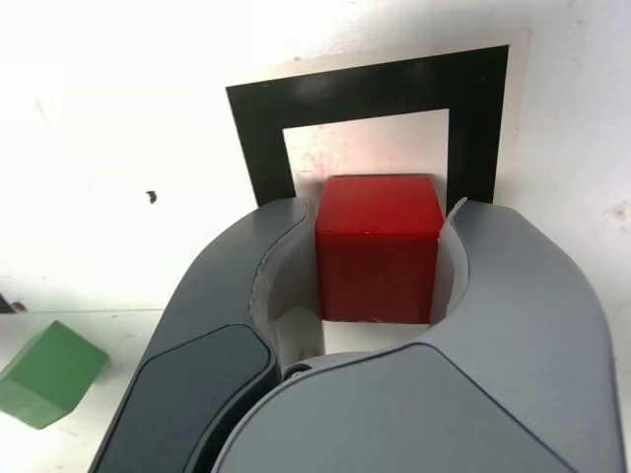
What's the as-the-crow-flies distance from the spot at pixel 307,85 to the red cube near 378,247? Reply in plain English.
Measured point to point, the spot at pixel 307,85 and the red cube near 378,247 are 0.065 m apart.
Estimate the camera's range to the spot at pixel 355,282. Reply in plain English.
The distance between the lens and the spot at pixel 355,282 is 0.124 m.
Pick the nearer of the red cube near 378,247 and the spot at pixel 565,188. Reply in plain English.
In the comparison between the red cube near 378,247 and the spot at pixel 565,188, the closer to the camera is the red cube near 378,247.
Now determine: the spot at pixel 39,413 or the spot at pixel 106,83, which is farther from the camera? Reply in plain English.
Checking the spot at pixel 39,413 against the spot at pixel 106,83, the farther from the camera turns out to be the spot at pixel 39,413.
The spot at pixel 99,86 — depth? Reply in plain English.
Looking through the camera, the spot at pixel 99,86 is about 0.147 m away.
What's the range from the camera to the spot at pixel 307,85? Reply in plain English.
Relative to the camera, the spot at pixel 307,85 sits at a depth of 0.138 m.
